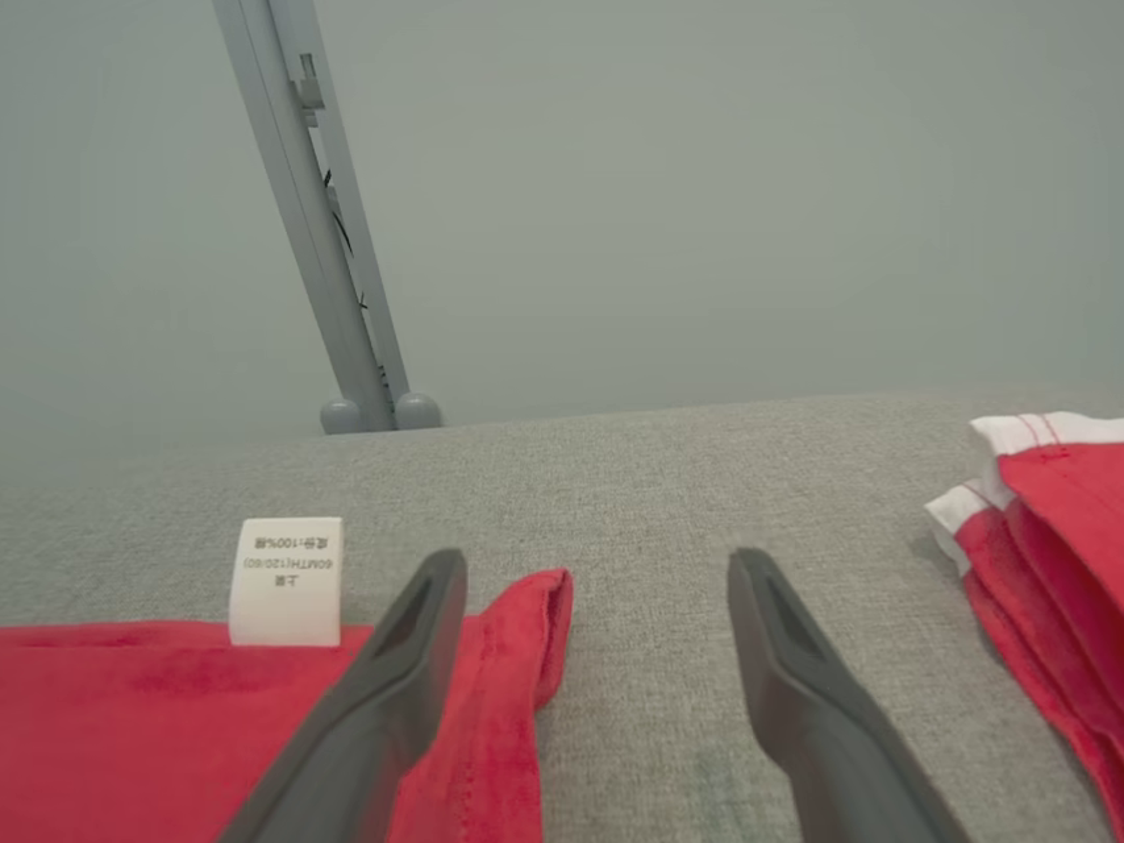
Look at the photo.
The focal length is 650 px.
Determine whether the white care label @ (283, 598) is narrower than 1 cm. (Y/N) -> N
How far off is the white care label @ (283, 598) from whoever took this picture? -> 153 mm
